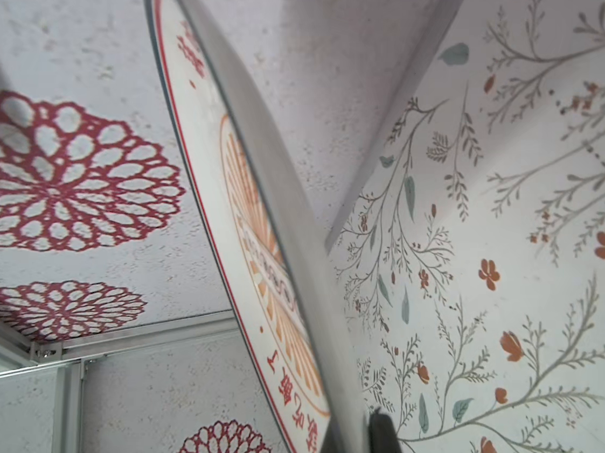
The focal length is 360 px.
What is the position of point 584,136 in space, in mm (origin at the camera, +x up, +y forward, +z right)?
(37, 138, 122)

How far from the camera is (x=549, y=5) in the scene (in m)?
0.150

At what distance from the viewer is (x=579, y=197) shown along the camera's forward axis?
5.60 inches

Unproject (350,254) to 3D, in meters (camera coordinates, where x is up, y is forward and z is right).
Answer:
(-0.030, 0.407, 0.058)

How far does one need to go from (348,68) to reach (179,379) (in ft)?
1.917

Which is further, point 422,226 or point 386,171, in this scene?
point 386,171

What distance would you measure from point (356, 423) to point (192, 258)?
1.557 ft

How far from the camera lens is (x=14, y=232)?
40.3 centimetres

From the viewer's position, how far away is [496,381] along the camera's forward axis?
0.657 ft

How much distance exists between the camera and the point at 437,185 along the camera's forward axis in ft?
0.795

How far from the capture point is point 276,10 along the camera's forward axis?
0.256 meters

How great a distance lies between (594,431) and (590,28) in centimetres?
16.6

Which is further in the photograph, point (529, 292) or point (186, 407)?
point (186, 407)

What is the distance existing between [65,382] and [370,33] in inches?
25.71

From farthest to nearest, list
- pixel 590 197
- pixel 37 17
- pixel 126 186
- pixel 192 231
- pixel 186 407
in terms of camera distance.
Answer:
pixel 186 407 > pixel 192 231 > pixel 126 186 > pixel 37 17 > pixel 590 197

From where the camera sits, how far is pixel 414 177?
0.885 feet

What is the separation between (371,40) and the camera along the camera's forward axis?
282mm

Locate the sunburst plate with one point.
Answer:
(241, 228)
